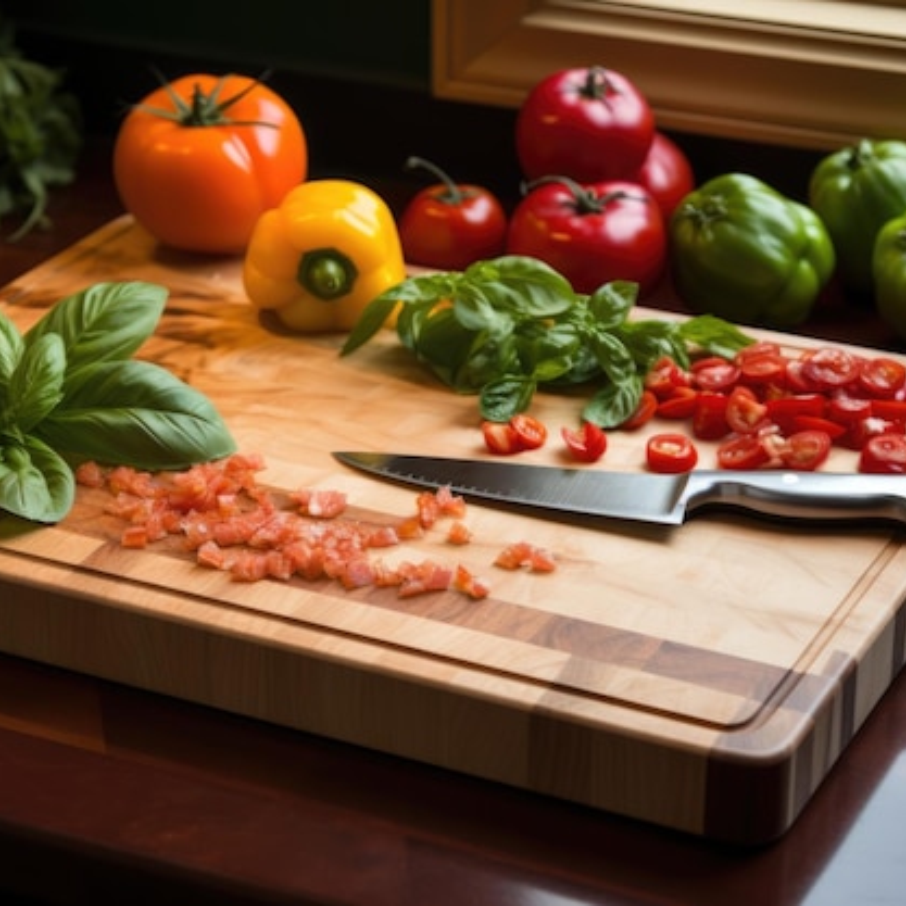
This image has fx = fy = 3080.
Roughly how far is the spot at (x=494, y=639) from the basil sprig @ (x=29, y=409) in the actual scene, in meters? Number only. 0.26
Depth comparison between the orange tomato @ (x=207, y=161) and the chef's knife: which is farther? orange tomato
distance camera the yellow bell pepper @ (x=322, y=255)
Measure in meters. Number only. 1.51
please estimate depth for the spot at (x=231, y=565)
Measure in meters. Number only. 1.29
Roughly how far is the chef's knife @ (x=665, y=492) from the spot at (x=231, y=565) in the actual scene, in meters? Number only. 0.19
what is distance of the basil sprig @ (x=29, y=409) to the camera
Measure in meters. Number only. 1.37
